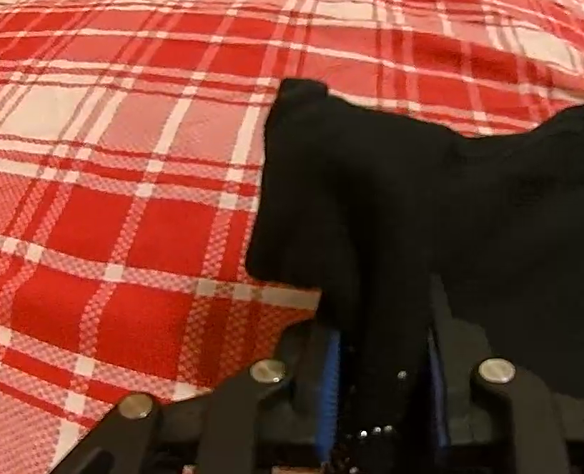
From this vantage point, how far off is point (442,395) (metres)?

Estimated at 0.075 m.

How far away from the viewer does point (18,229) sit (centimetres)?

Roughly 16.7 cm from the viewpoint.

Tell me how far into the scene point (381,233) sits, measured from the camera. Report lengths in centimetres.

Its depth is about 9.3 cm.

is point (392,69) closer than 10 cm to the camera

no

